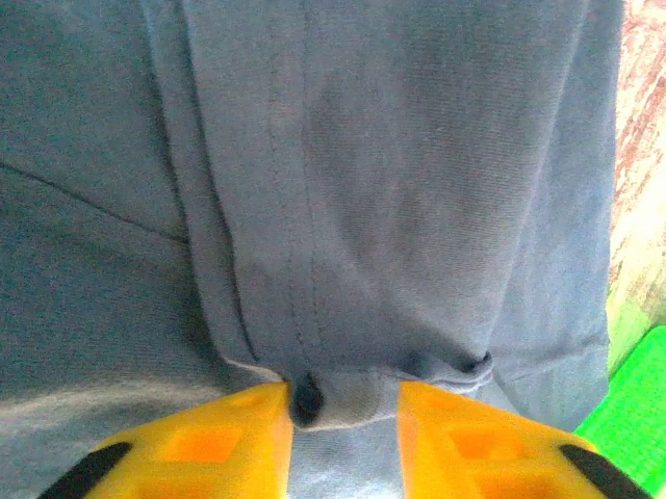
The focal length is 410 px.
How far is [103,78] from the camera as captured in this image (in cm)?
7.2

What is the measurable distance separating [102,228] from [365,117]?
67mm

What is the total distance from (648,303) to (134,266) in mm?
522

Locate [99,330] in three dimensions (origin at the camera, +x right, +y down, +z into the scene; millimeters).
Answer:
(-54, 18, 92)

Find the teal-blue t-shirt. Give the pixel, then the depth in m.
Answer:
[395, 187], 0.120 m

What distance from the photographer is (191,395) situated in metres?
0.11

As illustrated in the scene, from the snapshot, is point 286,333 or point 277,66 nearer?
point 277,66

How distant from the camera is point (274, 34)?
0.08 meters

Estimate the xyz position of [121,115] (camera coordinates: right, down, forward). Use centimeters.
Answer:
(-4.1, -2.5, 7.6)

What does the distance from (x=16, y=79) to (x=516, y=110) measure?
120mm

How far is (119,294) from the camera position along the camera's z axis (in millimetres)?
94

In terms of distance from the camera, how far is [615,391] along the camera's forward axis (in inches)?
19.85

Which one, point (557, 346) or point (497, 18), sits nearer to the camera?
point (497, 18)

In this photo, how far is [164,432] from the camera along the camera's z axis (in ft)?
0.22

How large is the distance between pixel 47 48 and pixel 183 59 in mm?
22

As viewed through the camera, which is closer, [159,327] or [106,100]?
[106,100]

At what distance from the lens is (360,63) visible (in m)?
0.10

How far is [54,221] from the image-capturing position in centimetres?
8.1
